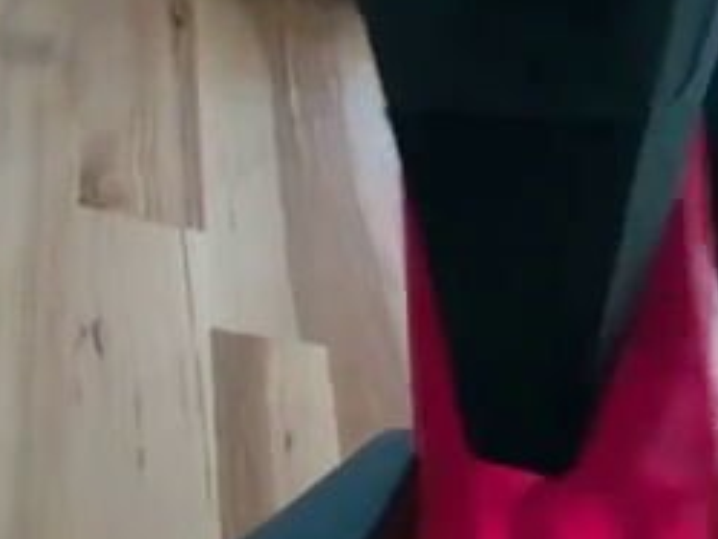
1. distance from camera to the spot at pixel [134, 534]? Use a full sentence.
The range from the camera to the spot at pixel [134, 534] is 272 mm.
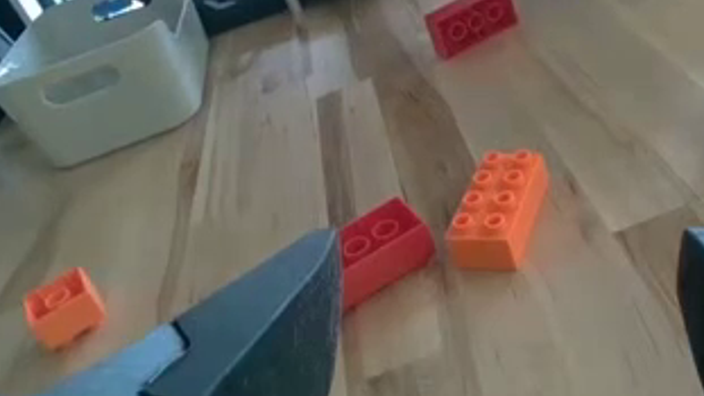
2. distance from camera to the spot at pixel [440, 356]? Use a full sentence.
The range from the camera to the spot at pixel [440, 356] is 310 mm.
